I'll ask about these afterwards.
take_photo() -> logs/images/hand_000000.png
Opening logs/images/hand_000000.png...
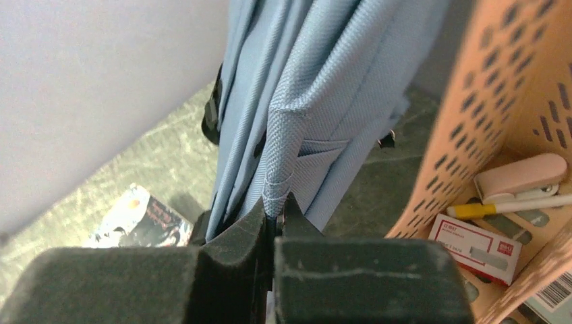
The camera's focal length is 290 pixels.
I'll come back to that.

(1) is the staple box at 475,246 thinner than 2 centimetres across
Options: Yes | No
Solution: No
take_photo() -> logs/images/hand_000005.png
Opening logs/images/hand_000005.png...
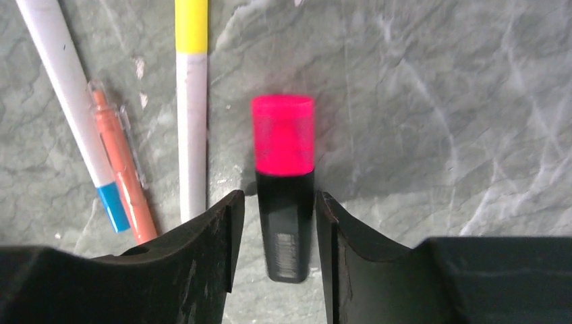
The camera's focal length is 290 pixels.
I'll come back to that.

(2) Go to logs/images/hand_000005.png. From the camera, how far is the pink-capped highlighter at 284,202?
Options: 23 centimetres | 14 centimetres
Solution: 14 centimetres
